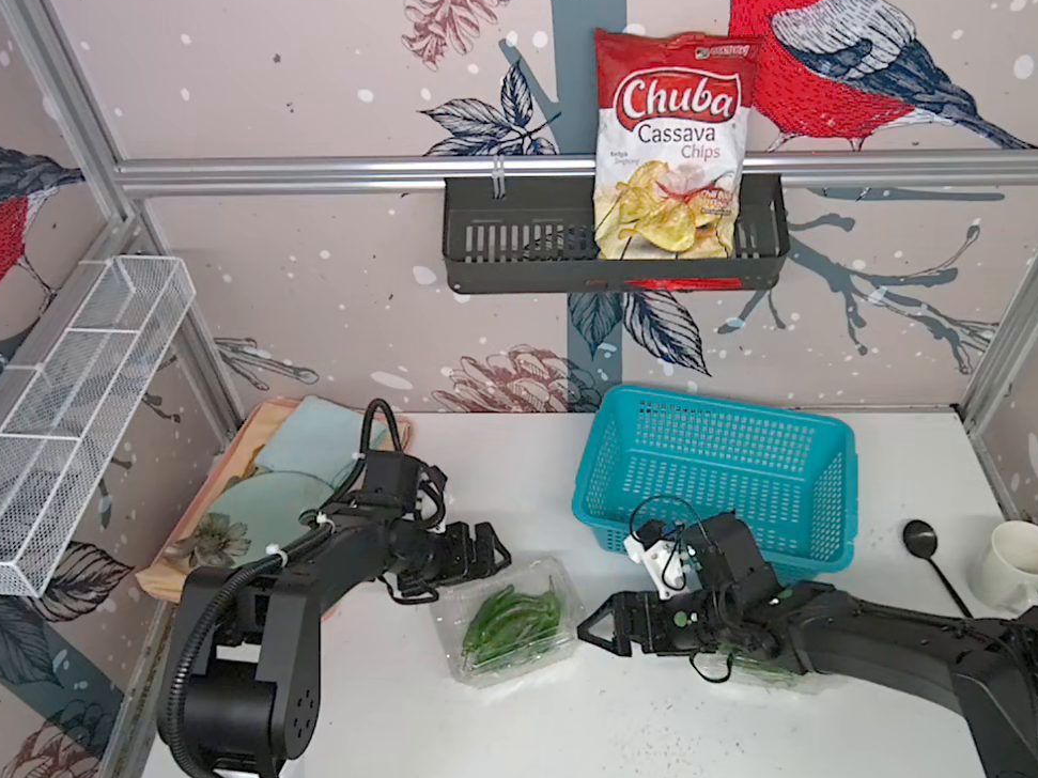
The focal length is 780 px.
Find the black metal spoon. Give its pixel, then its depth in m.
(917, 535), 1.054 m
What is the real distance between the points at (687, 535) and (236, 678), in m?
0.42
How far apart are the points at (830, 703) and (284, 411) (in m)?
0.89
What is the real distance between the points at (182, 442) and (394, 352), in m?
0.34
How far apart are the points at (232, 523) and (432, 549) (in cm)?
38.0
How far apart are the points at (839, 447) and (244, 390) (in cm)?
90.1
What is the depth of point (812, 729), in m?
0.91
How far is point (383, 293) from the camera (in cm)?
110.8
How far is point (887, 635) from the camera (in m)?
0.59
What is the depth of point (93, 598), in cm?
92.6
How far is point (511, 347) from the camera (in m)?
1.18
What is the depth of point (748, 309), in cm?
113.6
